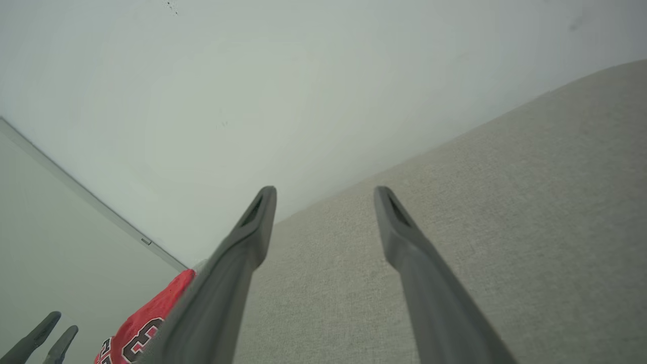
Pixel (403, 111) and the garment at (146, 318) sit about 70.3 cm from each other.
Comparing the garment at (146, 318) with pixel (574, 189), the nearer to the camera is pixel (574, 189).
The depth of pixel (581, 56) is 45.5 cm.
